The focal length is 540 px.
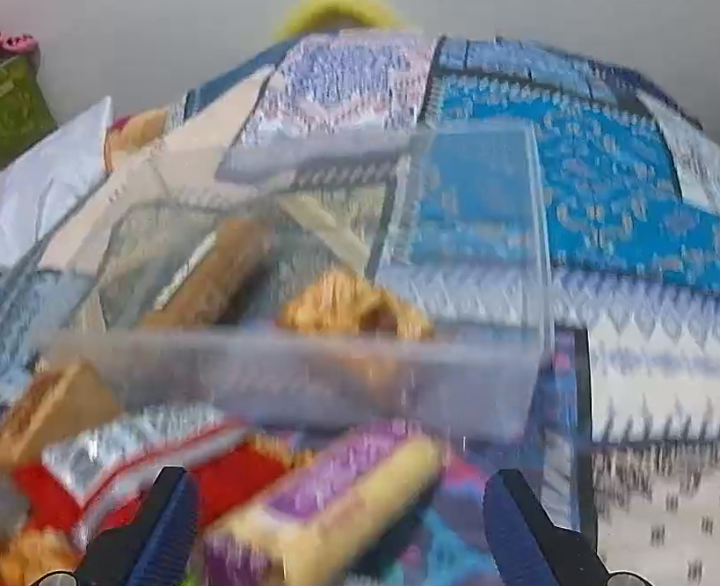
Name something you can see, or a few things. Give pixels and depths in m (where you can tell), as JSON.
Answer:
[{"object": "purple-and-yellow pack", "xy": [337, 513], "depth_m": 0.173}, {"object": "clear plastic box", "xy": [301, 381]}, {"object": "long biscuit roll", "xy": [205, 284], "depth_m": 0.307}]

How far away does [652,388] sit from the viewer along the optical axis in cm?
24.1

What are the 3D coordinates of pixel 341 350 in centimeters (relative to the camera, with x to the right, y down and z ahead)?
(-0.7, 2.2, 21.0)

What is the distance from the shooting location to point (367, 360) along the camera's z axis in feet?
0.696

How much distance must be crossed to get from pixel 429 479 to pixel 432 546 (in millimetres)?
28

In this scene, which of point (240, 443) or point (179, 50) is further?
point (179, 50)

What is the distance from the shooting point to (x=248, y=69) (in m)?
0.638

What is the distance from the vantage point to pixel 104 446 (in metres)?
0.199

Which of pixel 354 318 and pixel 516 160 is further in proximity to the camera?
pixel 516 160

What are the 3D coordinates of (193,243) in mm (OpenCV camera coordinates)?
(-126, -39, 401)

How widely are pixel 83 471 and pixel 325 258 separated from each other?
0.206 meters

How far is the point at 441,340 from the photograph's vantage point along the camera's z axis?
288 millimetres

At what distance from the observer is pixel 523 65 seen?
53.1 centimetres

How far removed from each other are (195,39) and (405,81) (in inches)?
44.29

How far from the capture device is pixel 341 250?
35.3 centimetres

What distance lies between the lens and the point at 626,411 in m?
0.237

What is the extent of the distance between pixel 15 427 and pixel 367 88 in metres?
0.421

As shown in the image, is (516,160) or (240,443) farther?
(516,160)
